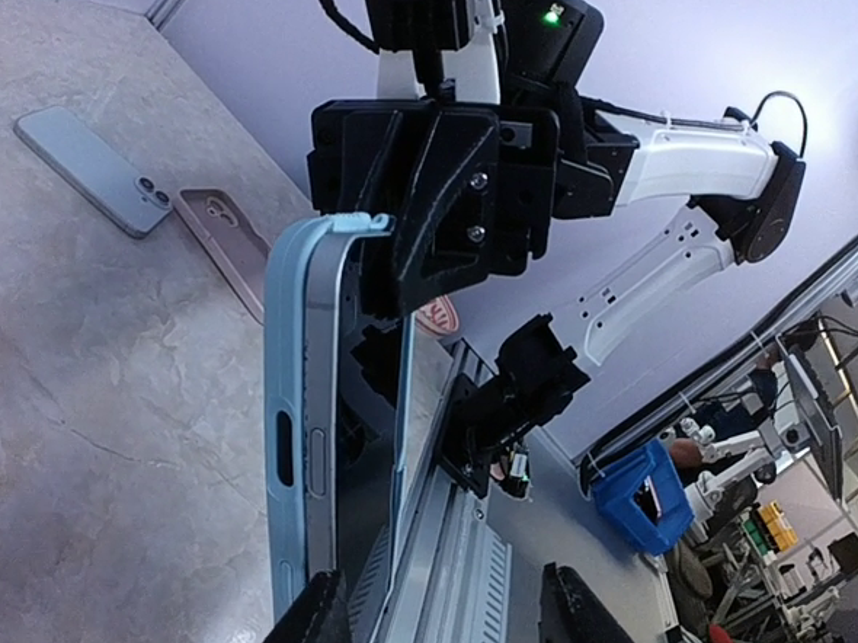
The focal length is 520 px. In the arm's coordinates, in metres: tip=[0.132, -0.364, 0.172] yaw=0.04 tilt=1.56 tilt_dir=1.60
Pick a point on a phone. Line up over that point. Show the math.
Phone: pixel (127, 197)
Spot straight below the gripper: below the image
Error right in the image ≈ -0.188 m
Error up in the image ≈ 0.289 m
Image right, in the arm's axes = (cos(yaw), sin(yaw)) = (cos(0.04), sin(0.04)) = (0.999, 0.040)
Image up, in the arm's axes = (-sin(yaw), cos(yaw)) = (-0.040, 0.999)
Move = error right × image right + error up × image up = -0.188 × (0.999, 0.040) + 0.289 × (-0.040, 0.999) = (-0.199, 0.281) m
Target = tip + move = (0.132, -0.364) + (-0.199, 0.281) = (-0.067, -0.083) m
Length of the move = √((-0.199)² + 0.281²) = 0.344 m
Already lined up (within 0.02 m)? 0.344 ≥ 0.02, so no
